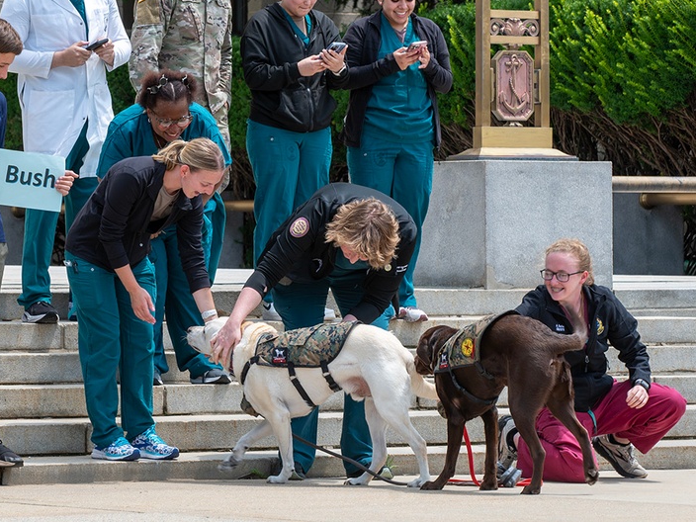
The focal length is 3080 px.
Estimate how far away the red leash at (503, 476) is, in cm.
1441.4
